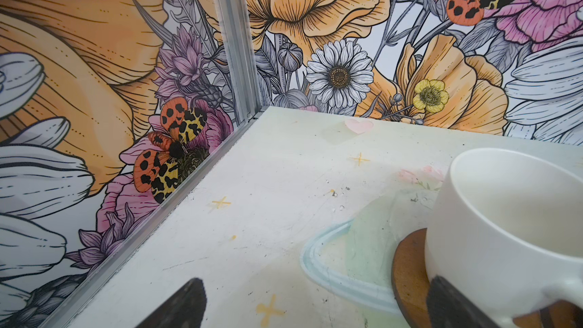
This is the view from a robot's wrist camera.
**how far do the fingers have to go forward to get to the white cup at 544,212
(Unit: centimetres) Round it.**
6

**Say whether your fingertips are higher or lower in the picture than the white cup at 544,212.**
Lower.

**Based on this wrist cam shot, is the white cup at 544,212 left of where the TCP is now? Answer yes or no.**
No.

